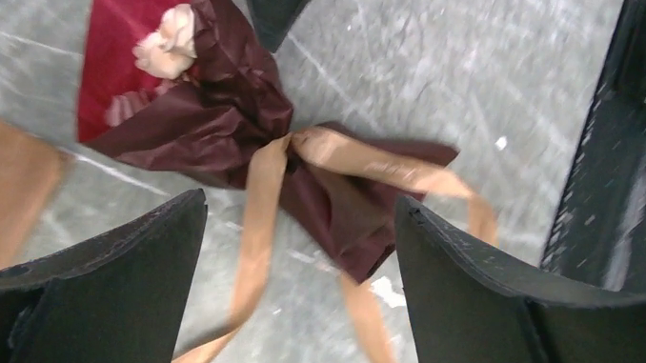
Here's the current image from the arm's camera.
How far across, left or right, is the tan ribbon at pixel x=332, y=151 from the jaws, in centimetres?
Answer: Right 1.7 centimetres.
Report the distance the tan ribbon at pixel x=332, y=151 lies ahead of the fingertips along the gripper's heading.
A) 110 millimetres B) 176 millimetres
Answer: A) 110 millimetres
